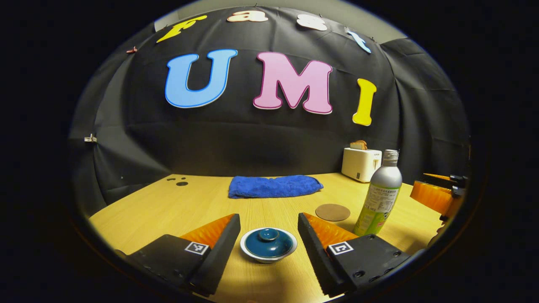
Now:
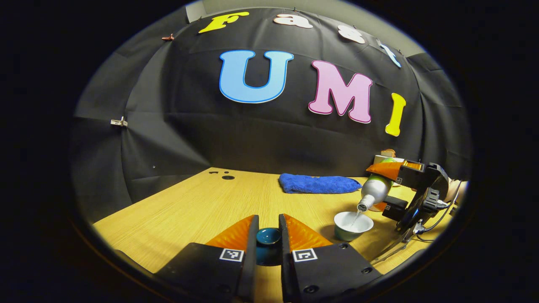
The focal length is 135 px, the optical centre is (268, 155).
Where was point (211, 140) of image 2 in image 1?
[165, 148]
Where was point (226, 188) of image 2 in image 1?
[174, 195]
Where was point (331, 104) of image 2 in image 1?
[280, 97]
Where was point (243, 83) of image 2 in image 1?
[185, 88]
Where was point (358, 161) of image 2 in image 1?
[324, 156]
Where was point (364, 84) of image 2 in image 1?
[322, 72]
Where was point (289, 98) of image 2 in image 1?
[233, 97]
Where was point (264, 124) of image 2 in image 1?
[209, 127]
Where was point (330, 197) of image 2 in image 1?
[280, 201]
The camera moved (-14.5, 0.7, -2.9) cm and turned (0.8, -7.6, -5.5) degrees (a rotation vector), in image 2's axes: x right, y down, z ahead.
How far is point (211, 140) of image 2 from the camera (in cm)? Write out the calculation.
In image 1: (165, 148)
Lens distortion: too large to triangulate
Estimated depth ≈ 59.7 cm
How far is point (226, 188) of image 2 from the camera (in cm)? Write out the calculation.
In image 1: (174, 195)
Lens distortion: too large to triangulate
Estimated depth ≈ 42.1 cm
